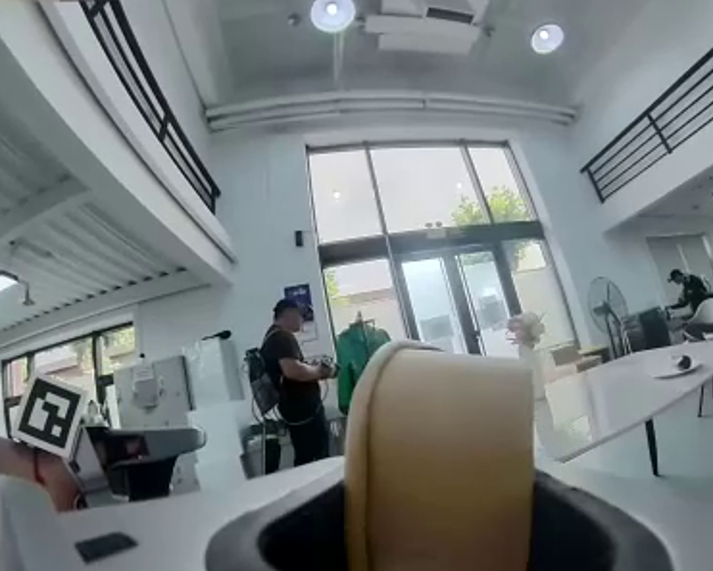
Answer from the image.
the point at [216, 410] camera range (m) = 2.517
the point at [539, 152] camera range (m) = 3.946
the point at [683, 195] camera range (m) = 2.331
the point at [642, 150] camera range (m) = 2.670
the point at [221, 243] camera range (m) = 2.997
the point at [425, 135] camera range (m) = 4.239
